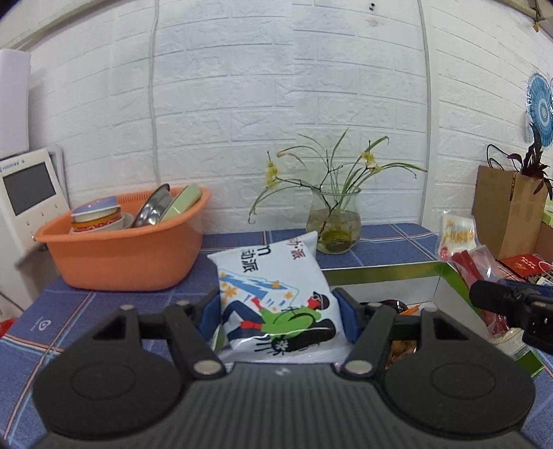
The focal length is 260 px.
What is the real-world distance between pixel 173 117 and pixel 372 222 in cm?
54.1

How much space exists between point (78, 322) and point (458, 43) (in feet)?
3.50

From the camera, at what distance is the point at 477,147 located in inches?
22.87

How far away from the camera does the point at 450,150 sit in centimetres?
58.0

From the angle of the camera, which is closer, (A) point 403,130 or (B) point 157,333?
(B) point 157,333

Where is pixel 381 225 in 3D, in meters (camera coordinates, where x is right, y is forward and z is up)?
(0.246, 0.630, 0.012)

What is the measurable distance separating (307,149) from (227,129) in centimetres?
18.2

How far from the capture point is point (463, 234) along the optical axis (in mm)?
170

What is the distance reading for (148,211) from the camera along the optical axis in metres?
0.34

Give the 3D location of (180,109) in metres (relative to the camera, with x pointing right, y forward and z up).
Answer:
(-0.227, 0.487, 0.264)

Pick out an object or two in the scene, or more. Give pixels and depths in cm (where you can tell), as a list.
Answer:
- orange basin (121, 251): 30.9 cm
- sausage pack (463, 251): 16.6 cm
- white snack bag (272, 294): 13.3 cm
- brown paper bag (504, 214): 51.3 cm
- blue checked tablecloth (69, 311)
- green snack box (384, 268): 29.7 cm

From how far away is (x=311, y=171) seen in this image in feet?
1.87

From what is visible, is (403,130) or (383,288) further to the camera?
(403,130)

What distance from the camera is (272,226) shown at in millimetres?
609

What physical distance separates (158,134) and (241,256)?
489mm

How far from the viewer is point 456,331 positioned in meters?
0.07

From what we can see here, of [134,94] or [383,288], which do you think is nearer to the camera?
[383,288]

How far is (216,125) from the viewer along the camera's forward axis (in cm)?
51.2
